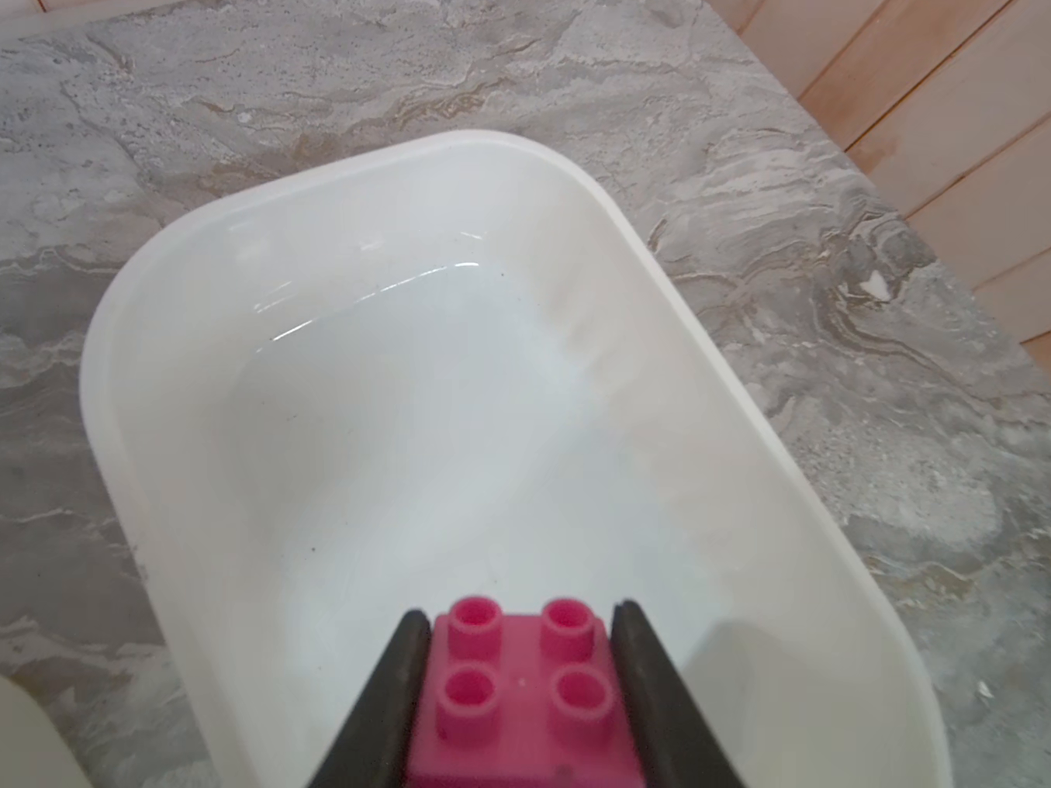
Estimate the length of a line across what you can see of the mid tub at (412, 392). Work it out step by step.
Physical span ≈ 16.6 cm
Edges: (173, 653), (766, 422)
Span in pixels = √((766 - 173)² + (653 - 422)²) = 636 px
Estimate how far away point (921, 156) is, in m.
0.387
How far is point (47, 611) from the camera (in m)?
0.150
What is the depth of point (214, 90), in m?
0.236
